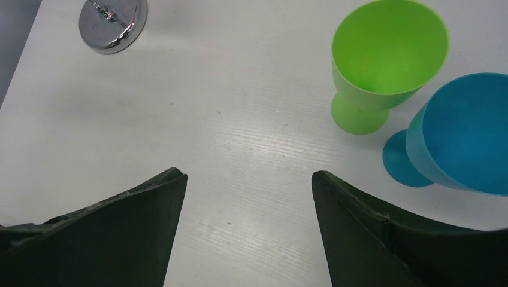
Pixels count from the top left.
left or right of the jaws: the green cup seen at (390,44)
right
How far laterally do the gripper fingers have to travel to be aligned with the blue cup seen at (448,152)? Give it in centimeters. Leave out the unit. Positive means right.
+20.5
After going 11 centimeters forward, am I still short of the blue cup seen at (448,152)? (Y/N)
N
I want to know how far the green cup seen at (390,44) is from the camera. Give it in centimeters. Leave out the unit.
23.6
